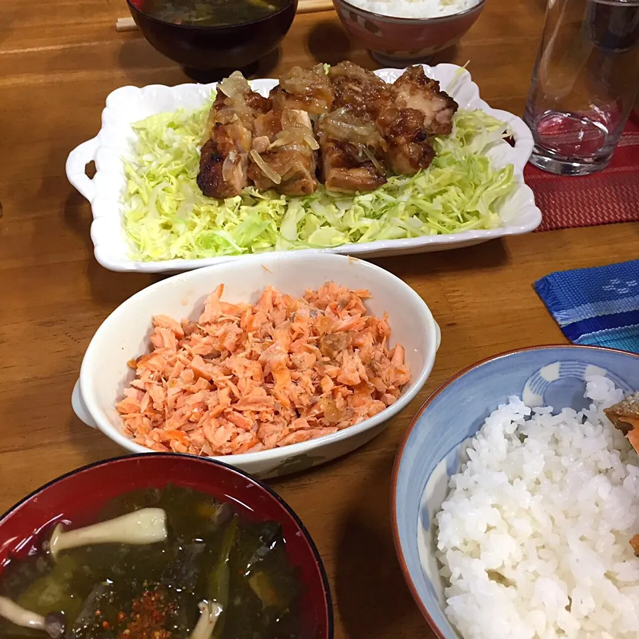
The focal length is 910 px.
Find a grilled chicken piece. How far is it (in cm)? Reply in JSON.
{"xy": [229, 138], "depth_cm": 57.1}
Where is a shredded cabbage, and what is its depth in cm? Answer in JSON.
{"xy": [307, 217], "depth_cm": 57.9}
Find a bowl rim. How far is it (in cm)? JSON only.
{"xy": [289, 448], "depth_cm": 43.3}
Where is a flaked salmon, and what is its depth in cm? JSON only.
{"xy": [262, 374], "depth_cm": 47.5}
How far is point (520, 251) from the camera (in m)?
0.579
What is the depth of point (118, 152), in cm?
60.5
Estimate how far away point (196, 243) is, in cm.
56.6
